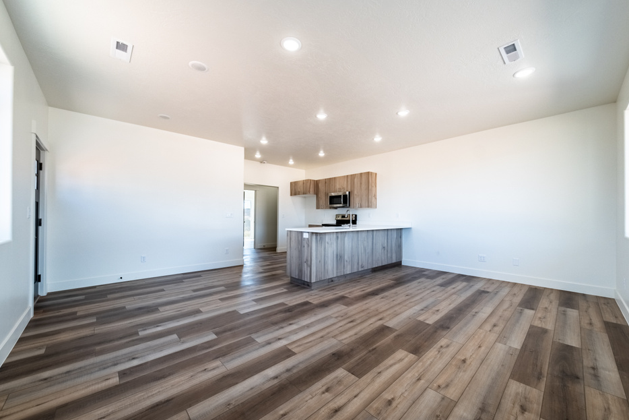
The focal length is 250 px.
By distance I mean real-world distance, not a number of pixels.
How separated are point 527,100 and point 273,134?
3964mm

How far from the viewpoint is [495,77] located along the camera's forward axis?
9.02 ft

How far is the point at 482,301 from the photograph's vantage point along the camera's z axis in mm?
3222

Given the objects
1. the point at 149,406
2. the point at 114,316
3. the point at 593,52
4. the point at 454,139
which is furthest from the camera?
the point at 454,139

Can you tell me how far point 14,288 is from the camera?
2.34 metres

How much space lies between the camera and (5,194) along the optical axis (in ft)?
7.15

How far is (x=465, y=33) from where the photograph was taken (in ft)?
6.95

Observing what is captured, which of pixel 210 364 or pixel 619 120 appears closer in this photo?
pixel 210 364

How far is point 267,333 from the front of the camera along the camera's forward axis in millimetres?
2432

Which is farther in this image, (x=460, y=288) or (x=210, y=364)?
(x=460, y=288)

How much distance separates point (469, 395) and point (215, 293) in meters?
3.27

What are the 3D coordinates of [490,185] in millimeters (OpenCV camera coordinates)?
(3215, -437, 4408)

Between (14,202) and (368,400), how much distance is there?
3.33 meters

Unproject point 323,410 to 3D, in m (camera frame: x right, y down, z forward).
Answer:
(0.06, 1.19, 1.45)

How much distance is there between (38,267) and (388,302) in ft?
16.2

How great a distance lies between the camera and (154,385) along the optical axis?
1.71 metres

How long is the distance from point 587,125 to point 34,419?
21.0ft

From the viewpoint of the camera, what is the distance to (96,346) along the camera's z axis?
7.40ft

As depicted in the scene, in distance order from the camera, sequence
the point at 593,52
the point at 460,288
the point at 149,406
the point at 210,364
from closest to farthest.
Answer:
the point at 149,406
the point at 210,364
the point at 593,52
the point at 460,288

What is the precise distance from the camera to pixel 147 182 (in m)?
4.64

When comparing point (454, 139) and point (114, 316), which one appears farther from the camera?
point (454, 139)

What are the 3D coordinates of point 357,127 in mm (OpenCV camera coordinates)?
(772, -1453, 4416)

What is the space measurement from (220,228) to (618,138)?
660cm
